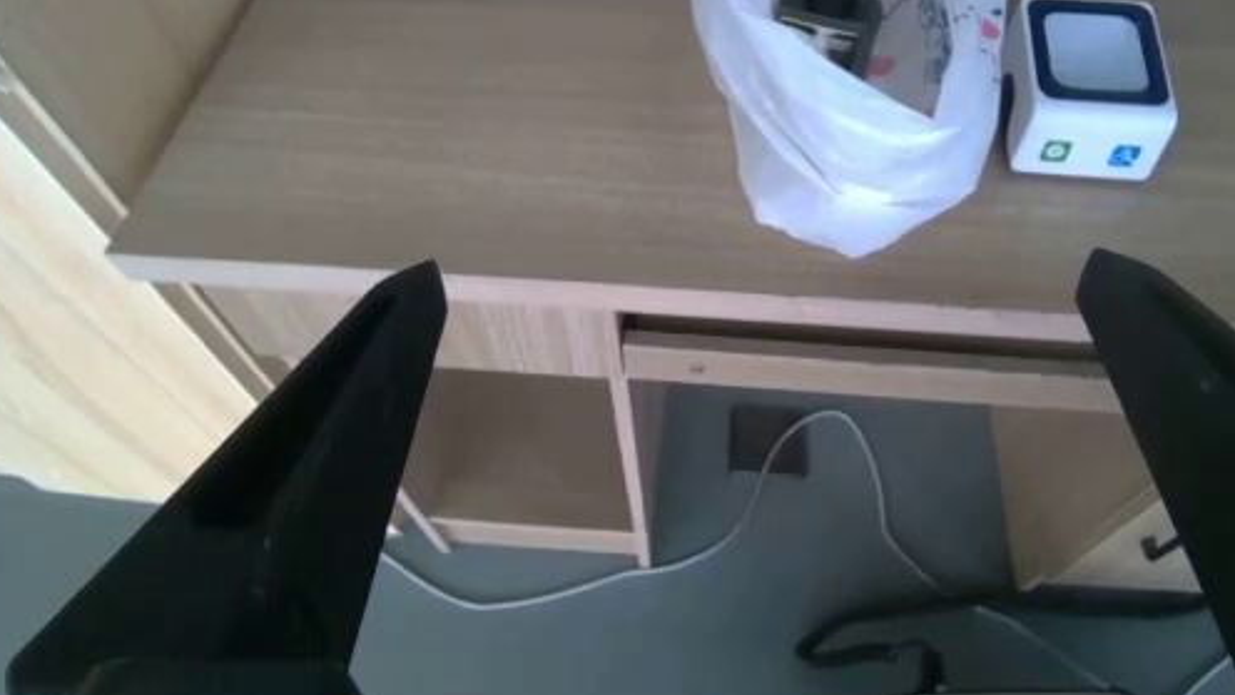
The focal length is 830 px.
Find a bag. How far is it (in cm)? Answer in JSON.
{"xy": [862, 153], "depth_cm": 39.4}
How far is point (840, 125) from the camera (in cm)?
38.8
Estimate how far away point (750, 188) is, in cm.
48.6
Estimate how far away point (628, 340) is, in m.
0.564
